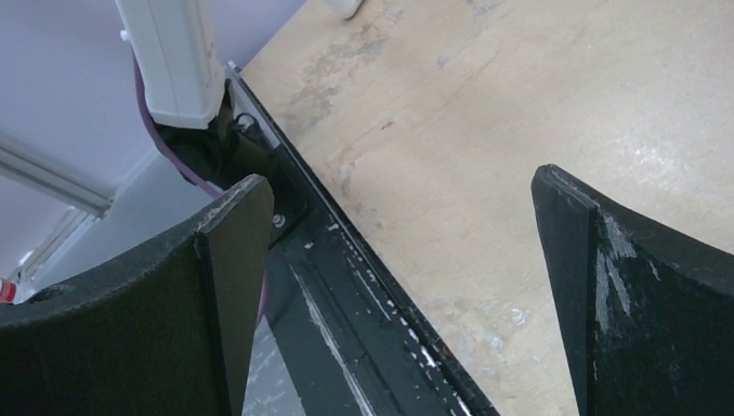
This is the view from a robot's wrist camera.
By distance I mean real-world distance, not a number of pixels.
Distance between point (614, 77) and point (1, 91) please Answer: approximately 72.7 centimetres
Distance between point (160, 226) and point (624, 213) please Answer: approximately 66.2 centimetres
Distance between point (659, 82) and point (411, 237) please Answer: approximately 24.5 centimetres
